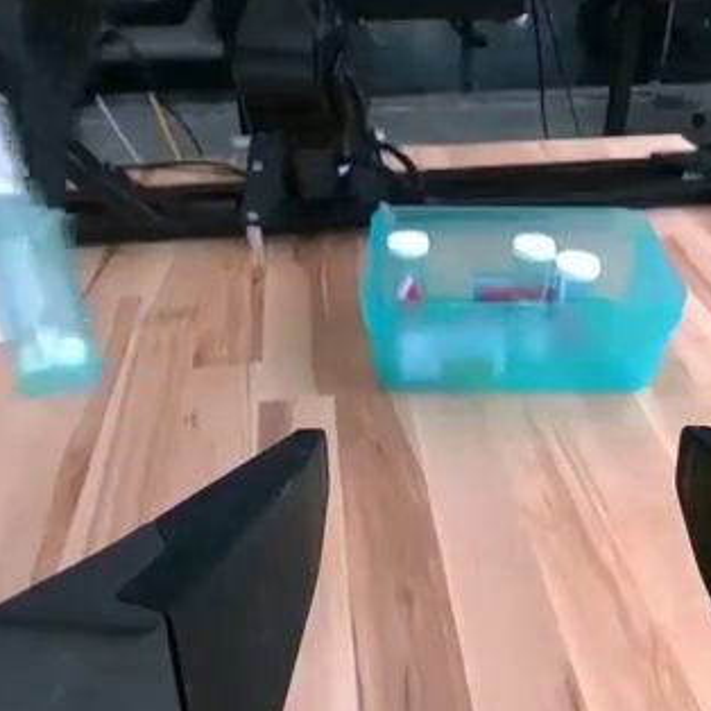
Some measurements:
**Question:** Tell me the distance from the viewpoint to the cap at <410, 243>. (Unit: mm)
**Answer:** It's roughly 458 mm from the lens.

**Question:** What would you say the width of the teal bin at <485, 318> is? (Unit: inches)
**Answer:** Looks like 7.1 in.

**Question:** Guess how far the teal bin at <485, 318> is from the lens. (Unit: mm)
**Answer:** 402 mm.

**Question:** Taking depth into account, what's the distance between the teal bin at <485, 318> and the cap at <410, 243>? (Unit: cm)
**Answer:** Roughly 8.5 cm.

